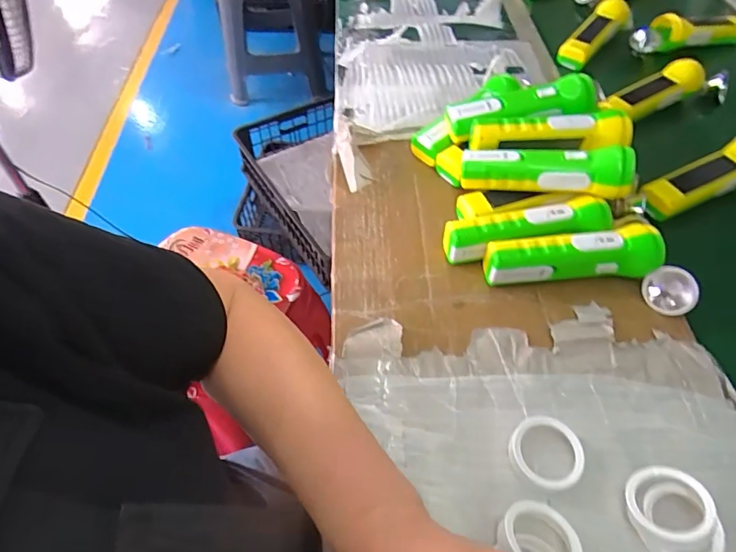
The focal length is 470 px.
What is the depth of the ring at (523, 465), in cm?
35.2
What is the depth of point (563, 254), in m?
0.42
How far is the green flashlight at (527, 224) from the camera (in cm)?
46.2
